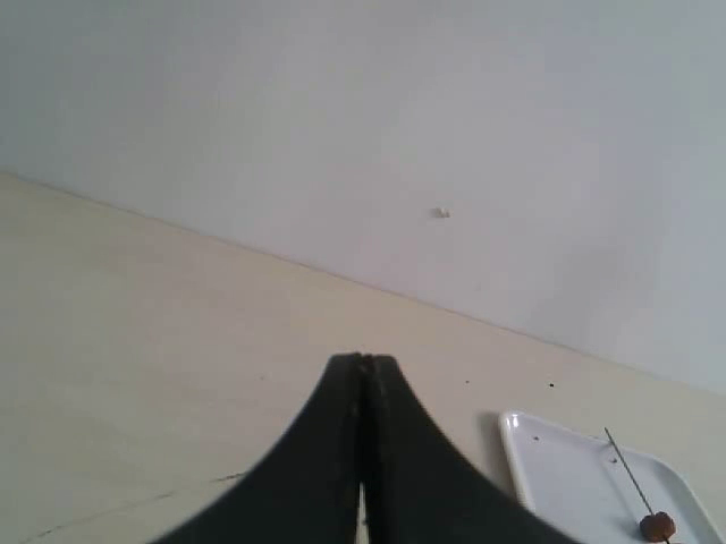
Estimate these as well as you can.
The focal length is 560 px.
* **the surface at <600, 515> depth value:** 46.6 centimeters.
* **distance the surface at <471, 39> to the surface at <600, 515>:** 45.0 centimeters.
* **est. distance the surface at <165, 37> to the surface at <700, 329>:** 72.3 centimeters.
* **deeper of the surface at <471, 39> and the surface at <687, 272>:** The surface at <687, 272>.
* **the surface at <165, 37> z-depth:** 57.0 centimeters.
